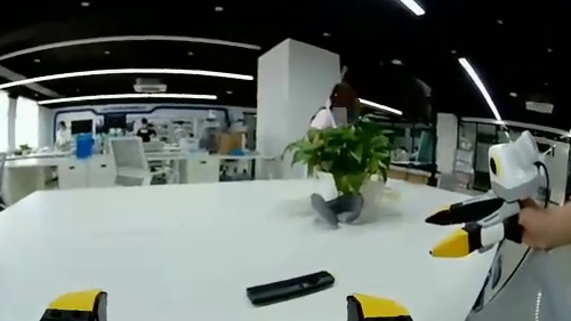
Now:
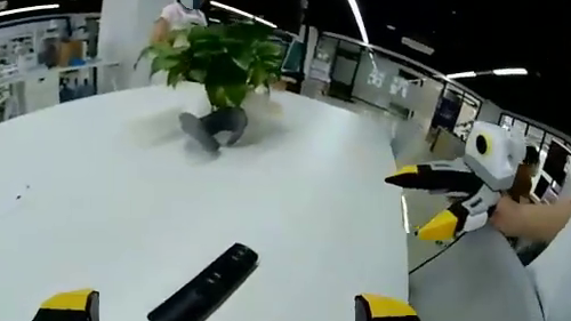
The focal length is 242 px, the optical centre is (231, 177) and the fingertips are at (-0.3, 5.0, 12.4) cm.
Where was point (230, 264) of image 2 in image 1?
[313, 277]
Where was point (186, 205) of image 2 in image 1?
[300, 250]
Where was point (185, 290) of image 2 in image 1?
[278, 282]
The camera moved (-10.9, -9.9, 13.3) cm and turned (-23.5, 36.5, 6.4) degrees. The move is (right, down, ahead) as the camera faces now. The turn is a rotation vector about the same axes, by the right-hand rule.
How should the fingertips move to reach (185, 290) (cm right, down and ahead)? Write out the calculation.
In image 1: (278, 282)
Lens distortion: noticeable, but triangulation still works here
With the camera's turn undone = (278, 282) rotated by (23.5, -36.5, -6.4) degrees = (122, 181)
Disparity in y = 181 - 290 = -109 px
Pixels from centre = 181 - 177 = 4 px
Depth = (focal length * move down - pixels from centre * move ahead) / disparity = (242 * (-9.9) - 4 * 13.3) / (-109) = (-2395.8 - 53.2) / (-109) = -2449 / (-109) = 22.5 cm
Right of the camera ~ -4.7 cm
Down from the camera ~ 11.5 cm
From the fingertips = (right, down, depth) - fingertips = (-4.7, 11.5, 22.5) - (-0.3, 5.0, 12.4) = (-4.4, 6.5, 10.1) cm
Is that point where the fingertips would close? no
